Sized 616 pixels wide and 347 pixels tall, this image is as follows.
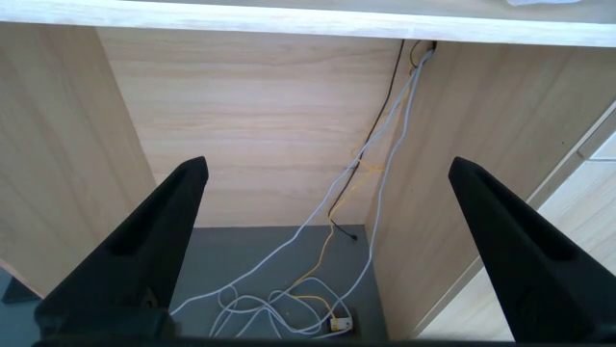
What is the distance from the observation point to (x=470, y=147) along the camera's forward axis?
1.948 feet

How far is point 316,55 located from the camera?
30.78 inches

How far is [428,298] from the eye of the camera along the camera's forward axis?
0.751 m

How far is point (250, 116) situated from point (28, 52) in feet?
1.603

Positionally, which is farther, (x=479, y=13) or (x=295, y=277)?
(x=295, y=277)

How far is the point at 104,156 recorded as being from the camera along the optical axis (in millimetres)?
748

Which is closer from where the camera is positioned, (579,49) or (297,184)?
(579,49)

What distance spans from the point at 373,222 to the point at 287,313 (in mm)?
443

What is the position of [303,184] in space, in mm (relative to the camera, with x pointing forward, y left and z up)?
(1123, 9, -17)

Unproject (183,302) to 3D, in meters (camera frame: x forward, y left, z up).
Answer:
(1.069, 0.416, -0.413)

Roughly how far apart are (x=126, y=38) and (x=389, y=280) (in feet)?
3.241

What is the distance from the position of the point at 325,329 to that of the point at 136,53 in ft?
3.150

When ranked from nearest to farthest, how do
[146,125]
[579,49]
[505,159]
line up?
[579,49]
[505,159]
[146,125]

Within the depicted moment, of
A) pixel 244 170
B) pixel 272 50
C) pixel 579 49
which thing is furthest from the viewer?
pixel 244 170

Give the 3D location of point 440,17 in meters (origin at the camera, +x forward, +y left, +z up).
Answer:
(0.239, -0.102, 0.124)

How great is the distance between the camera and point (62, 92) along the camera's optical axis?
1.947 ft

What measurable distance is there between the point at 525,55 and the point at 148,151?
962 mm

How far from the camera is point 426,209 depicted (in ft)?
2.502

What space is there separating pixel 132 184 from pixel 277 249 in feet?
1.794

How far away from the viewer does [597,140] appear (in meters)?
0.361

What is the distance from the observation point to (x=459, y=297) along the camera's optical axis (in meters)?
0.648

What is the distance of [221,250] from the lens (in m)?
1.183

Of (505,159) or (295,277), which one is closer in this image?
(505,159)
